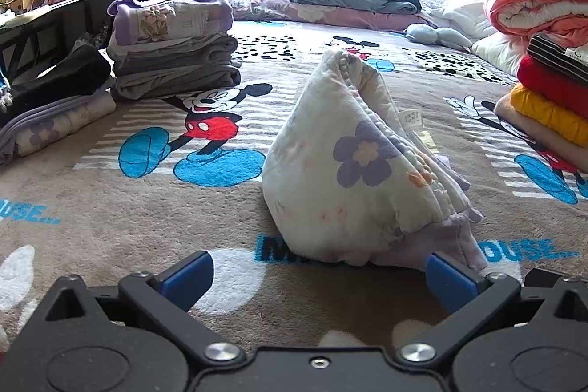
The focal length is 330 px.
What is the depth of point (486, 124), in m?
0.57
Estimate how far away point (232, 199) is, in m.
0.35
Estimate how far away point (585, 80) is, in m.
0.44
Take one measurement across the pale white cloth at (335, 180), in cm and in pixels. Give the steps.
Actual span ≈ 14.2 cm
Endpoints: (276, 224), (403, 130)
Apparent span = √((403 − 276)² + (224 − 130)²) = 158 px
